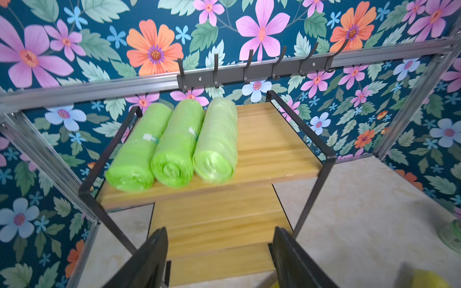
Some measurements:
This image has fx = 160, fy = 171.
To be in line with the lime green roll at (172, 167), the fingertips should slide 6 centimetres to the left.
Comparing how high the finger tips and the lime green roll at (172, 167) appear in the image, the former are lower.
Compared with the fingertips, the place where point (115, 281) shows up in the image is lower.
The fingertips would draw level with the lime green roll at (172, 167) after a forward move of 8 centimetres.
